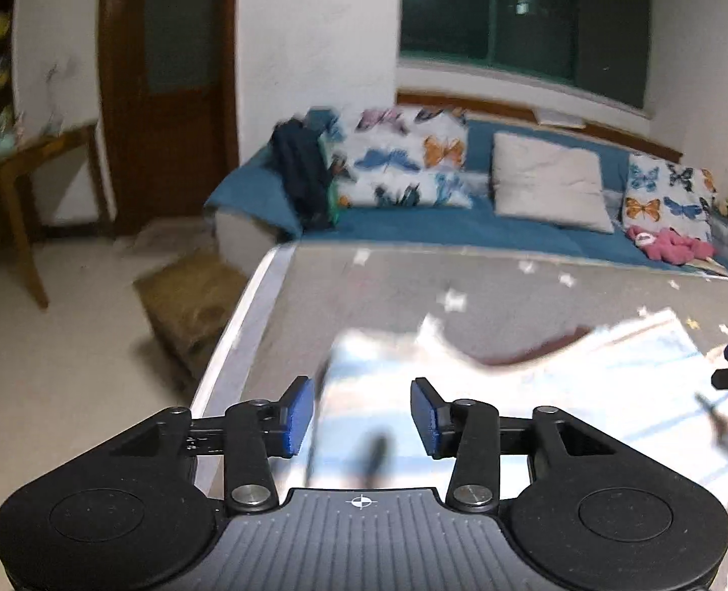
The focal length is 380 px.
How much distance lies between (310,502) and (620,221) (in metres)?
2.204

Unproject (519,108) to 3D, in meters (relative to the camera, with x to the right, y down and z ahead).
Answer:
(0.871, -1.046, 1.800)

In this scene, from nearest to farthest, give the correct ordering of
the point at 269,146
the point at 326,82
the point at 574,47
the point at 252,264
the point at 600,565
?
the point at 600,565 < the point at 252,264 < the point at 269,146 < the point at 326,82 < the point at 574,47

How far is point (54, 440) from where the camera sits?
831 mm

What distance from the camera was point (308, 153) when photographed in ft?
3.661

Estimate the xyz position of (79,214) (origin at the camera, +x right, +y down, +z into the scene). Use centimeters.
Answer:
(-180.6, -51.7, 186.1)

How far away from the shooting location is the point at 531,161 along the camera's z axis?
5.156ft

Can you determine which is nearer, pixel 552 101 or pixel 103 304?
pixel 103 304

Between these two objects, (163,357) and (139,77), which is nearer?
(163,357)

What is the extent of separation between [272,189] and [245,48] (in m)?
1.015

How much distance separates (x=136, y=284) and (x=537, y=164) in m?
1.680

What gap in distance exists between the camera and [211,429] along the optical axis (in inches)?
3.43

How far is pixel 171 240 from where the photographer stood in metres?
1.960

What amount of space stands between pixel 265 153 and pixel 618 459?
143.2 centimetres

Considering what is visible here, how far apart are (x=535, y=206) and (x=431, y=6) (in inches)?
61.93

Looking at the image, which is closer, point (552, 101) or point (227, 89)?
point (227, 89)

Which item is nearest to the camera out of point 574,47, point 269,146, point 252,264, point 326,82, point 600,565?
point 600,565

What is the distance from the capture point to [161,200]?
2122 millimetres

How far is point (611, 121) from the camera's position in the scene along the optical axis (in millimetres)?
2126

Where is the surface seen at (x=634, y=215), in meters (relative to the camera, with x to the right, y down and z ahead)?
(1.413, -0.418, 1.571)

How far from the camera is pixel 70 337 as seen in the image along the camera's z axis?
1.230m

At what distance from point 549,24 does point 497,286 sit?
2.714 metres

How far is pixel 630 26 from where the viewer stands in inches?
69.64
